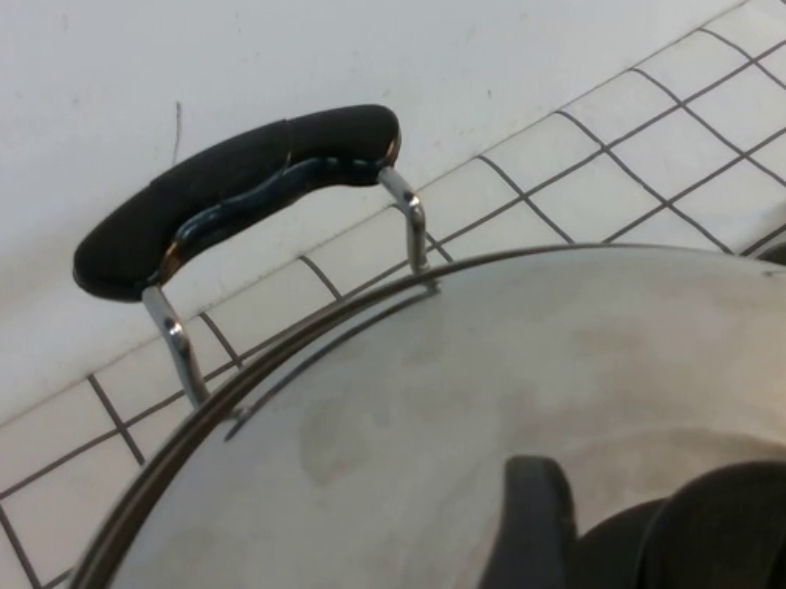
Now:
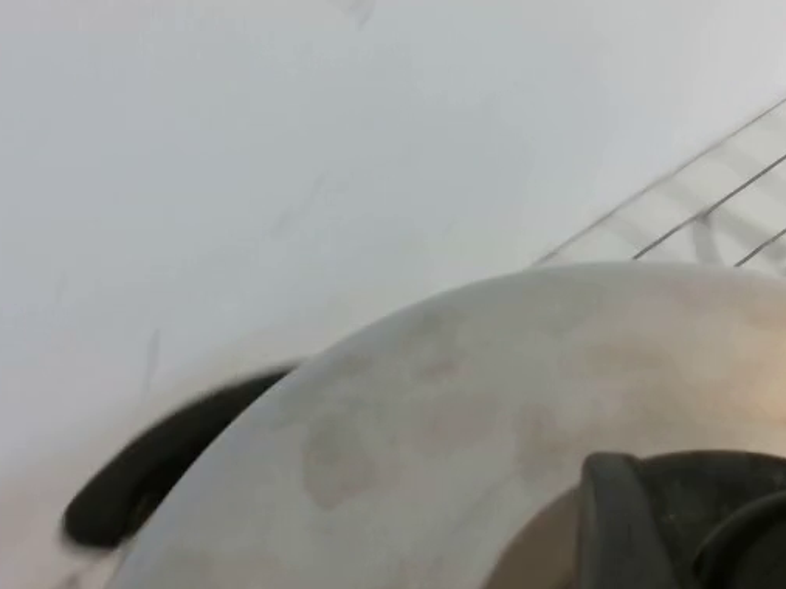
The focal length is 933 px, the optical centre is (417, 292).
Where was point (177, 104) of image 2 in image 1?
out of view
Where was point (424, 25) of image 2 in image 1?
out of view
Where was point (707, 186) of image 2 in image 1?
out of view
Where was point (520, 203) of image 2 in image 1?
out of view
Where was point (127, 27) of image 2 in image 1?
out of view
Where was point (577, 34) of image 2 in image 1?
out of view
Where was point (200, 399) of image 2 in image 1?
[237, 144]
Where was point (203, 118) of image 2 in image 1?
out of view
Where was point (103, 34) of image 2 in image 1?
out of view
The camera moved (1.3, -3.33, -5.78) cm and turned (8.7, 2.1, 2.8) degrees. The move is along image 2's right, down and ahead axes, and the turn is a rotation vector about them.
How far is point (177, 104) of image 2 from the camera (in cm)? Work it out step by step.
Match in image 1: out of view, so can't triangulate
Estimated depth ~ 35.1 cm
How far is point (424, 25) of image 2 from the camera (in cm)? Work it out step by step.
Match in image 1: out of view, so can't triangulate
Estimated depth ~ 40.6 cm
